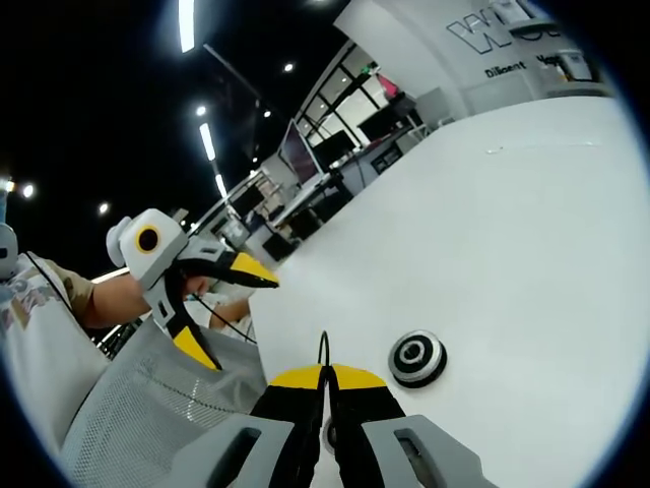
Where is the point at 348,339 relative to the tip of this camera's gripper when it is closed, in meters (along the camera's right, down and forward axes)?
(0.019, 0.026, 0.094)

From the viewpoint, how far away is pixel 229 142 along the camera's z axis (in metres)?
2.995

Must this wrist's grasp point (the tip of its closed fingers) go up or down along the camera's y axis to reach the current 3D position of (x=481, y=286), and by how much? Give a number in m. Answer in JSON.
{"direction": "up", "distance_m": 0.036}

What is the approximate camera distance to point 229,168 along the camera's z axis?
147.05 inches

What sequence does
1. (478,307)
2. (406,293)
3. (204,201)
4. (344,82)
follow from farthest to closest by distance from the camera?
(204,201), (344,82), (406,293), (478,307)

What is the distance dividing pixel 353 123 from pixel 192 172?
9.627 ft

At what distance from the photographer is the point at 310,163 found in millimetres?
704

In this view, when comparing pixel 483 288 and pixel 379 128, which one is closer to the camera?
pixel 483 288

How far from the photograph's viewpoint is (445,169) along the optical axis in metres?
0.401

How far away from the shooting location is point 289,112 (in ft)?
10.694

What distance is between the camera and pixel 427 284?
0.677 ft

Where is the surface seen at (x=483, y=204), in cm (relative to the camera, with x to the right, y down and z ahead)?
(21.2, -7.1, 22.9)

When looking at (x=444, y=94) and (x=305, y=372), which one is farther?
(x=444, y=94)

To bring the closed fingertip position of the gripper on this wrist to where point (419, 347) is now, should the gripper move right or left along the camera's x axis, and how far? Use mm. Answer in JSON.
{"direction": "right", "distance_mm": 62}

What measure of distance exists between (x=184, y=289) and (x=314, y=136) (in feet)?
14.462

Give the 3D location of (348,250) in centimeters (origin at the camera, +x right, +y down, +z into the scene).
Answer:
(3.9, -1.2, 39.8)

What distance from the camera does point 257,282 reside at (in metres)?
0.177

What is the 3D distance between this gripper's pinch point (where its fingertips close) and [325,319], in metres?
0.151

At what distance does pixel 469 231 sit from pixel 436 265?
0.214ft

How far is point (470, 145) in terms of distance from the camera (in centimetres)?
41.0

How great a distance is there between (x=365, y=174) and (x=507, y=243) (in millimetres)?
1997

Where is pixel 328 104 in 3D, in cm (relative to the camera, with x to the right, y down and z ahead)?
(1.3, -279.7, 319.7)

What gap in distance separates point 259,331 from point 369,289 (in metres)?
0.231

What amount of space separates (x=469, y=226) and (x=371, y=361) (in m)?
0.196

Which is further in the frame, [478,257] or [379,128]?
[379,128]

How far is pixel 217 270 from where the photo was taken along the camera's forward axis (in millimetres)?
188

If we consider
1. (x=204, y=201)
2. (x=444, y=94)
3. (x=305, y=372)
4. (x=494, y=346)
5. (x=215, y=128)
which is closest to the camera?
(x=305, y=372)
